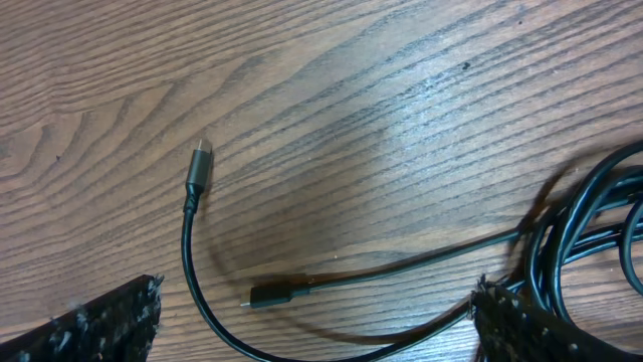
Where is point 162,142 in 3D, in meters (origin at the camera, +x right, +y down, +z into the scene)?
(-0.098, -0.024, 0.198)

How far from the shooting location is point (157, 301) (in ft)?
0.313

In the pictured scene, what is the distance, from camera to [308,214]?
0.622 ft

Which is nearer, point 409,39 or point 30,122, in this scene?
point 409,39

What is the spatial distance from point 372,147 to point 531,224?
95 millimetres

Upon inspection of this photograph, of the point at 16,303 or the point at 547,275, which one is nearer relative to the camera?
the point at 547,275

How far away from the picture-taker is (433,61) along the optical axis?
0.173 meters

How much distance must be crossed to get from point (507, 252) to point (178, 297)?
198 mm

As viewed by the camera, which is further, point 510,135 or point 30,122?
point 30,122

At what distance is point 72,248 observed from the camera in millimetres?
213

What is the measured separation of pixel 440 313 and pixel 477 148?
0.310ft

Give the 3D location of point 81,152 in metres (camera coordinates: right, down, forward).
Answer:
(-0.153, -0.019, 0.206)

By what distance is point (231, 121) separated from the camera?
191 mm

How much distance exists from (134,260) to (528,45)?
26.0 cm

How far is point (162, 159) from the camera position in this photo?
7.83 inches

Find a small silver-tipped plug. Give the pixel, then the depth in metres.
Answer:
(202, 160), 0.191 metres

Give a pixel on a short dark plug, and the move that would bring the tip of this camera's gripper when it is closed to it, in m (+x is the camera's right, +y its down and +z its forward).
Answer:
[269,296], offset (-0.030, 0.033, 0.095)

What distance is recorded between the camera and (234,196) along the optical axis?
0.195m

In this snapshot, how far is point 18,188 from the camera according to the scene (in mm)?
215
